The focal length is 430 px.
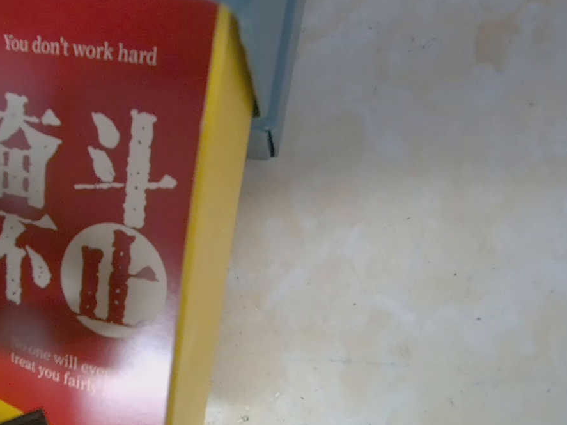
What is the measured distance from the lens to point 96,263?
125 millimetres

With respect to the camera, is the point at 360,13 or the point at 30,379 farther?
the point at 360,13

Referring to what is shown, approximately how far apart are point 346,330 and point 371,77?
102mm

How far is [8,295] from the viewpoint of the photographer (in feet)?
0.422

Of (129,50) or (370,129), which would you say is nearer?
(129,50)

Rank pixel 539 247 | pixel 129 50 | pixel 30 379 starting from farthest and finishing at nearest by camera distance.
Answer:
pixel 539 247 → pixel 30 379 → pixel 129 50

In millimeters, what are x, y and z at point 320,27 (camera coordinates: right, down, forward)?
(14, -76, 201)

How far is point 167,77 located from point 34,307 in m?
0.083

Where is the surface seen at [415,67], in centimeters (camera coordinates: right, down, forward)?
(5.2, -5.7, 20.1)

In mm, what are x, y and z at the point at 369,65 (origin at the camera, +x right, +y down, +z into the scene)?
(34, -59, 201)

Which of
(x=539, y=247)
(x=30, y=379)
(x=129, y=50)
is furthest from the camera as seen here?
(x=539, y=247)

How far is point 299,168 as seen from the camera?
0.660 ft

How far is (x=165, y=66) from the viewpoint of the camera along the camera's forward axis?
11.3 cm

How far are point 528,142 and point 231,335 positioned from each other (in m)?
0.141

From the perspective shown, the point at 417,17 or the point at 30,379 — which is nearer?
the point at 30,379

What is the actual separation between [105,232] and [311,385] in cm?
12.1

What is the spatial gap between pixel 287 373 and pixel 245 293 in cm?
3.8

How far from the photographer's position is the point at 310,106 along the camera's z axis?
201 millimetres

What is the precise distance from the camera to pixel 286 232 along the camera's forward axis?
0.660 ft

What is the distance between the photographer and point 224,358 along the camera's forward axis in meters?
0.201

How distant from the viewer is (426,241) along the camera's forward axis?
20.1cm

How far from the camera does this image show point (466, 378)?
201 millimetres

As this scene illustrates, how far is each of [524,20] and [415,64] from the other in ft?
0.134
